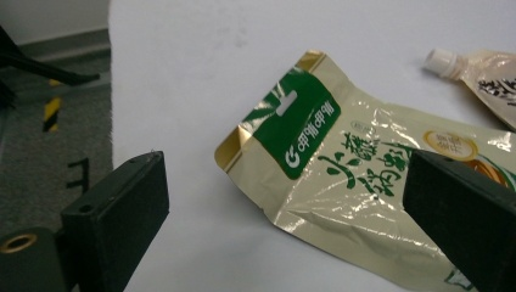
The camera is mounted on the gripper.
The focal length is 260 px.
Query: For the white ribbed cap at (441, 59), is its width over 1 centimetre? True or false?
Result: true
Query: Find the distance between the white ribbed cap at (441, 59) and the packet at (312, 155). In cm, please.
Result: 14.0 centimetres
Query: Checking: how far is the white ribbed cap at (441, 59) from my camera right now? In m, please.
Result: 0.210 metres
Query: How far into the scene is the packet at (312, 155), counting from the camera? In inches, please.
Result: 6.8 inches
